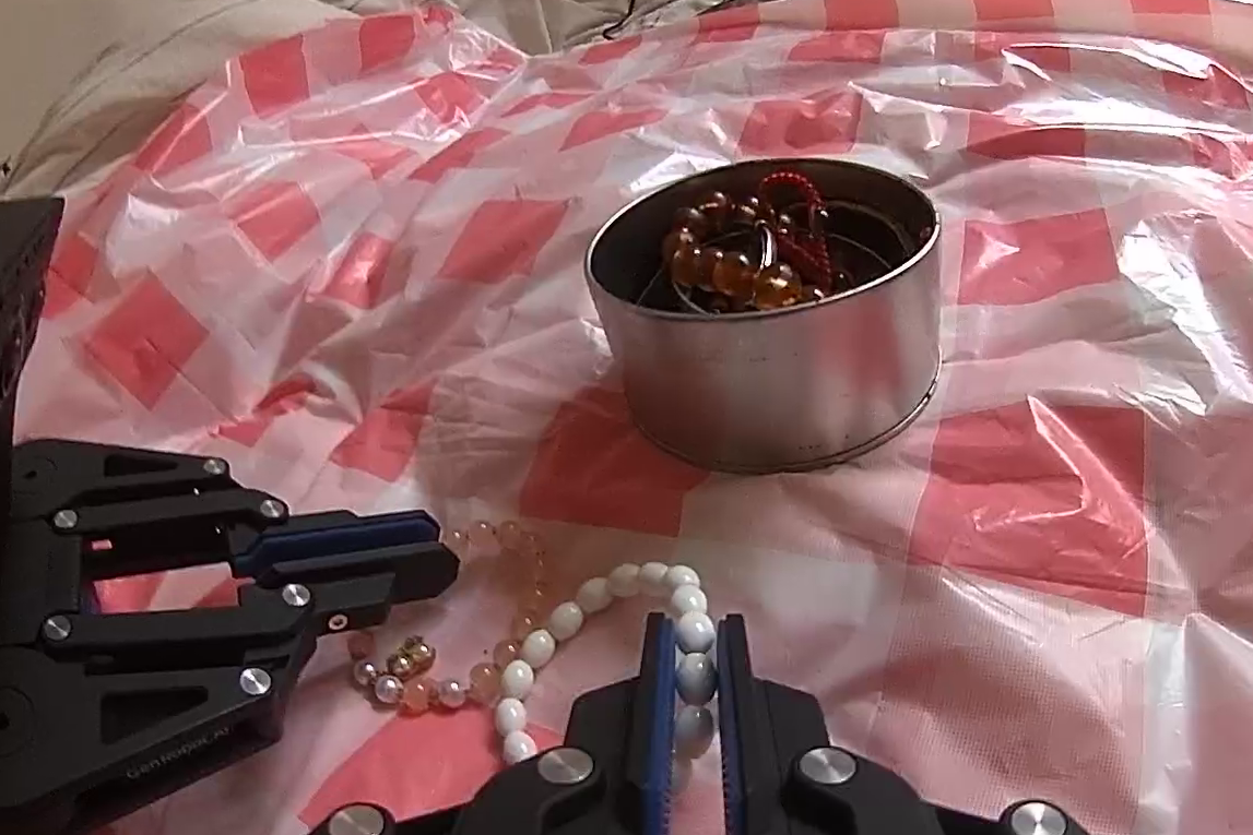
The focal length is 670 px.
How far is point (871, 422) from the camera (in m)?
0.167
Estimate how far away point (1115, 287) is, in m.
0.172
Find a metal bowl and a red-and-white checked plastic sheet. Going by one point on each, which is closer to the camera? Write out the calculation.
Metal bowl: pixel (811, 384), depth ≈ 15.5 cm
Red-and-white checked plastic sheet: pixel (1212, 547), depth ≈ 12.0 cm
Depths: 12.0 < 15.5
Answer: red-and-white checked plastic sheet
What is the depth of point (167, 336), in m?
0.269
